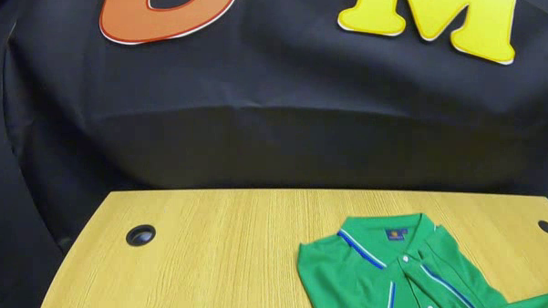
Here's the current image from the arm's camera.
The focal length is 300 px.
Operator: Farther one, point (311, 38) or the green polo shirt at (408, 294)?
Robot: point (311, 38)
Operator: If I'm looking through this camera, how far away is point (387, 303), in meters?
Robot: 0.288m
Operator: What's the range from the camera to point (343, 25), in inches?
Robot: 16.6in
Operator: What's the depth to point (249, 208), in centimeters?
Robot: 51.0cm
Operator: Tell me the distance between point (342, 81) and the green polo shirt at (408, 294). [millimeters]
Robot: 383mm
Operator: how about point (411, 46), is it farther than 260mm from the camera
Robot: yes
